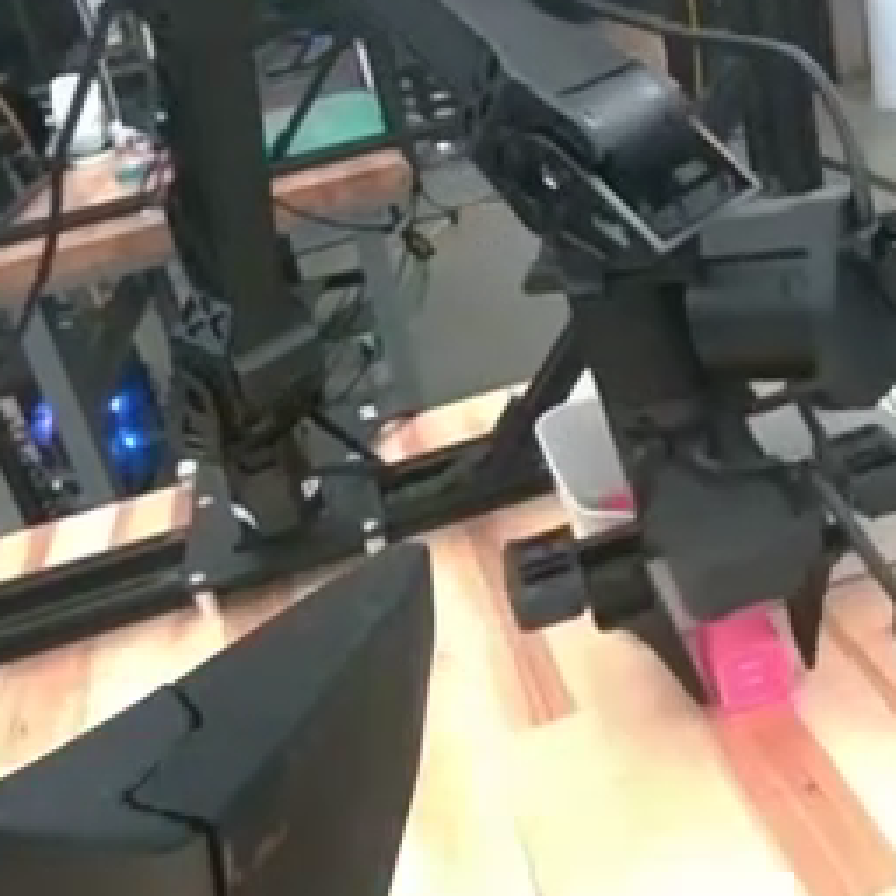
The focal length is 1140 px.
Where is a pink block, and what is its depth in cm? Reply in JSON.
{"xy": [747, 656], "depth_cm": 51.3}
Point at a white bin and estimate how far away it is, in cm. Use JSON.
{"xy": [575, 428], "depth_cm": 66.6}
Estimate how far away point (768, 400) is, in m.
0.436
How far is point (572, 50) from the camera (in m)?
0.450
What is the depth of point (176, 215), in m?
0.614
